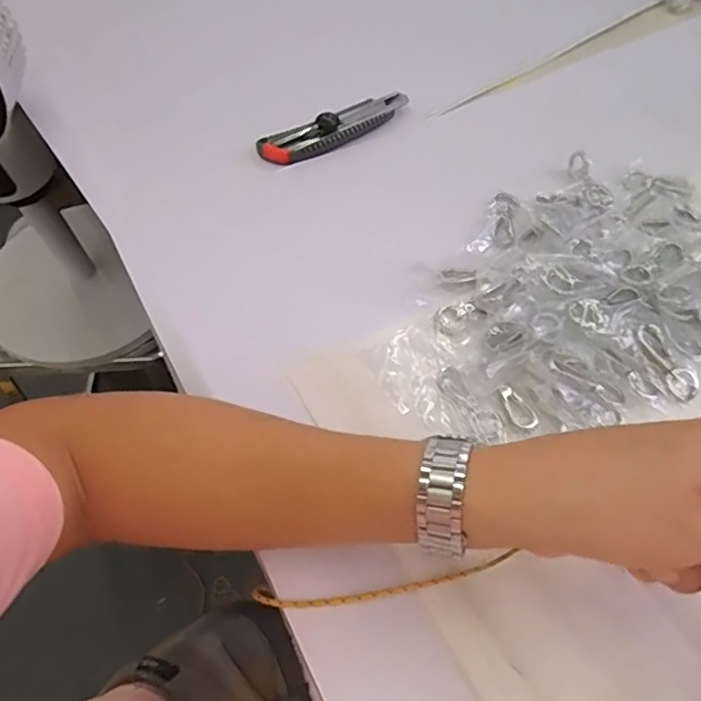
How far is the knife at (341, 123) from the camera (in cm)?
53.8
